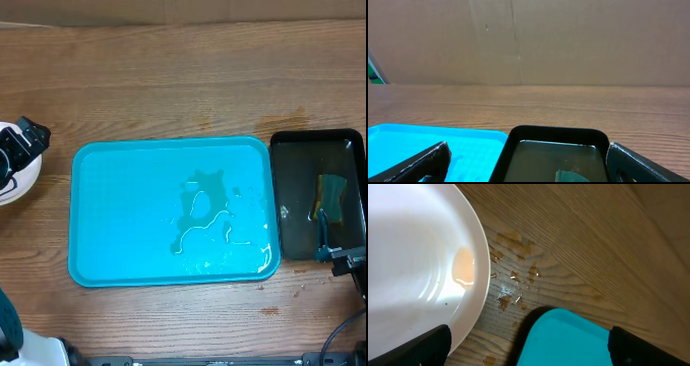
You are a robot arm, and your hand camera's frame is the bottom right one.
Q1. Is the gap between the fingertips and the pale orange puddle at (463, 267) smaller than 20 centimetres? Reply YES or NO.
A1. YES

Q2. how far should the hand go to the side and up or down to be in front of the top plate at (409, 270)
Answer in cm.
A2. left by 10.7 centimetres and up by 1.3 centimetres

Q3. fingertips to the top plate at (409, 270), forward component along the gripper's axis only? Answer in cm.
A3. 6.0 centimetres

